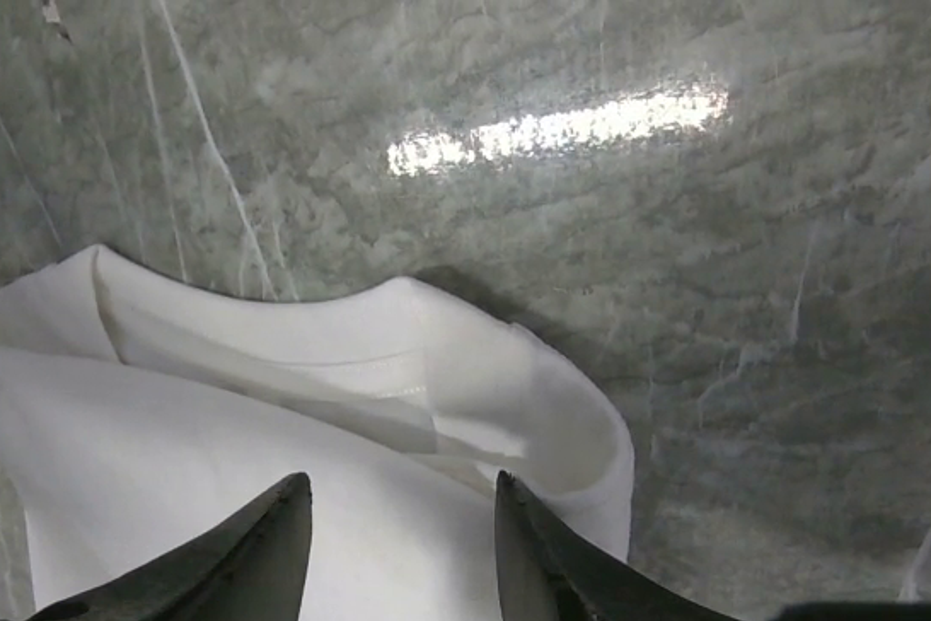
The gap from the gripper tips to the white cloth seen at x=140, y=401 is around 4.1 in.
